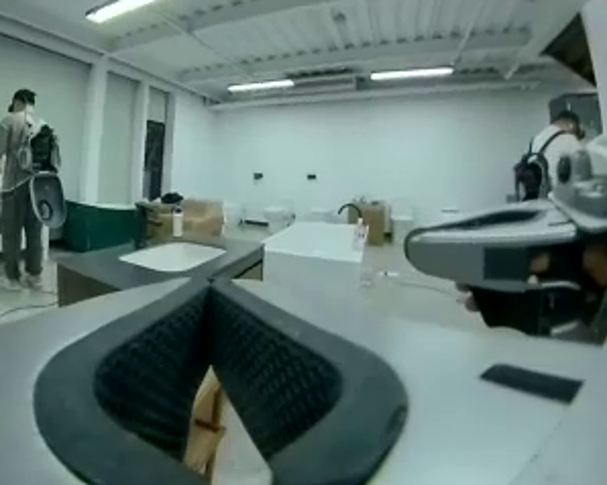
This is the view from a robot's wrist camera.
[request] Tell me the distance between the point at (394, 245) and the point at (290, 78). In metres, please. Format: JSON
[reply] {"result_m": 3.18}
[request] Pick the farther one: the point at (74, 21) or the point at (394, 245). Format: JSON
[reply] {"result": "point at (394, 245)"}
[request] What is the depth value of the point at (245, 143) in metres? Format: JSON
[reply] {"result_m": 5.50}
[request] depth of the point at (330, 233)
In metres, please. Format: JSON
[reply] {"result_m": 2.90}
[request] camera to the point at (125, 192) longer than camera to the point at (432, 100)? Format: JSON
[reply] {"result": false}
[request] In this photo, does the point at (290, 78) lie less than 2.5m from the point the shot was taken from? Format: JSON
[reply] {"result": false}
